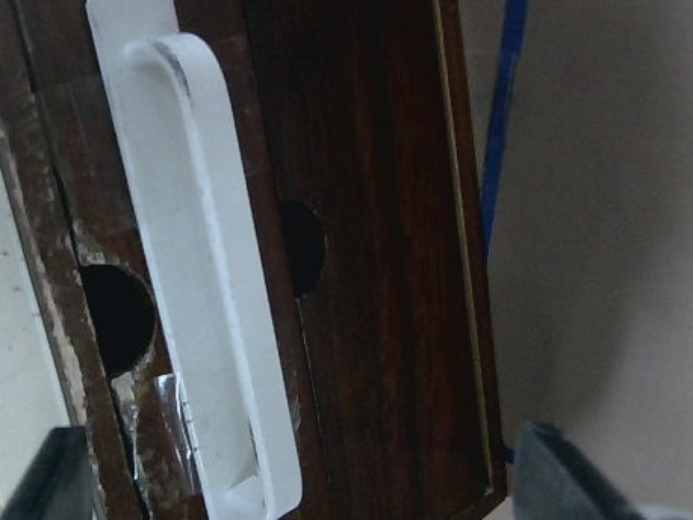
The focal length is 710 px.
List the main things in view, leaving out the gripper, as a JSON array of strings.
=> ["white handle", "dark brown wooden box or drawers", "clear tape", "blue strip"]
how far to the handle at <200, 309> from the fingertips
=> Distance from the claw tips to the handle at <200, 309> is estimated at 0.089 m.
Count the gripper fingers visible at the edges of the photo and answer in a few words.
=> Two fingers
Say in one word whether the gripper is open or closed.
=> Open
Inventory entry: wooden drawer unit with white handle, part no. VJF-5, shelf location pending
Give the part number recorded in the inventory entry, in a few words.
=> Part no. VJF-5
